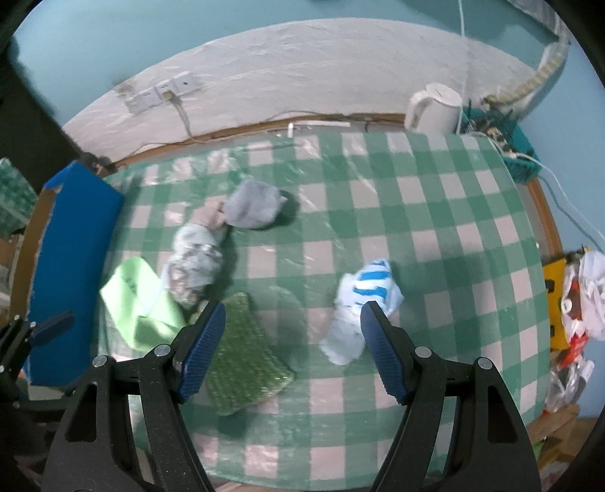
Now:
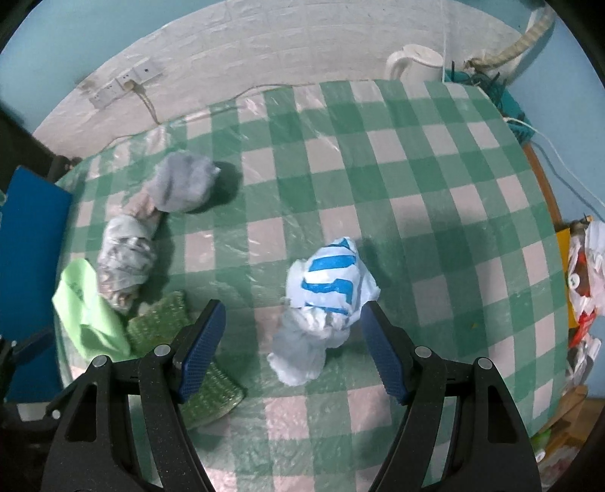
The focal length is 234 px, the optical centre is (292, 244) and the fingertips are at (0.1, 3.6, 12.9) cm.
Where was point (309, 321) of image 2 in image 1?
[357, 316]
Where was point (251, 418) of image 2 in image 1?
[297, 397]
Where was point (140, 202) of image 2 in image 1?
[209, 215]
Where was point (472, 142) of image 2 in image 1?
[478, 188]
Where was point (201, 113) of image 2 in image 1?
[263, 144]
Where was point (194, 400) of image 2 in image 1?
[251, 382]
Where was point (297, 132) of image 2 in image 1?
[344, 173]
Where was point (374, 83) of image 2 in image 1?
[405, 136]
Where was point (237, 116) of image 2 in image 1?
[295, 153]
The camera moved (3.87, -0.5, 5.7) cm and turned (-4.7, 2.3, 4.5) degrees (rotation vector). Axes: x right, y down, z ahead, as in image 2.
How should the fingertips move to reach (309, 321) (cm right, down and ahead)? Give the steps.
In image 1: (357, 316)
Lens distortion: too large to triangulate
Depth by eye ≈ 12.4 cm
Right of the camera = (x - centre x) × depth / focal length = (309 - 292) × 12.4 / 234 = 0.9 cm
Down from the camera = (y - centre y) × depth / focal length = (321 - 244) × 12.4 / 234 = 4.1 cm
Offset = (right, down, depth) - fingertips = (0.9, 4.1, 12.4) - (0.1, 3.6, 12.9) = (0.8, 0.5, -0.5) cm
Between the fingers? yes
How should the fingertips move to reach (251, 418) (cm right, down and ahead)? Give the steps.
In image 1: (297, 397)
Lens distortion: too large to triangulate
Depth by eye ≈ 13.8 cm
Right of the camera ≈ -3.1 cm
Down from the camera ≈ 13.0 cm
Offset = (right, down, depth) - fingertips = (-3.1, 13.0, 13.8) - (0.1, 3.6, 12.9) = (-3.2, 9.4, 0.9) cm
Between the fingers? no
